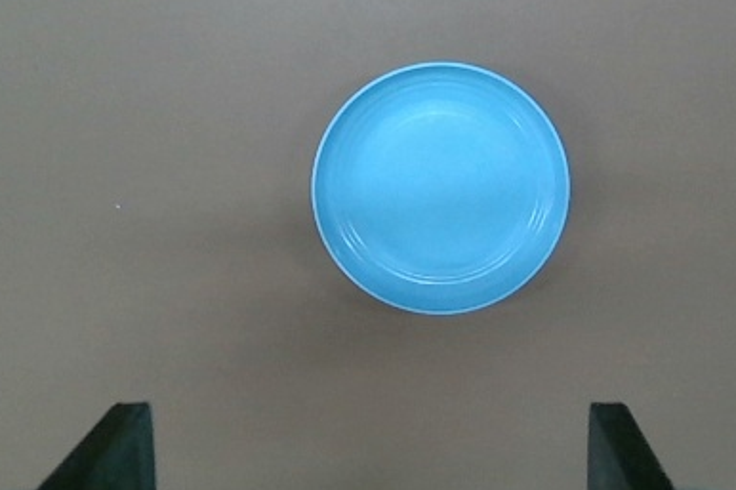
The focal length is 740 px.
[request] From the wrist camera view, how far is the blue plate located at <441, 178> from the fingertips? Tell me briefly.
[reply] approx 42.0 cm
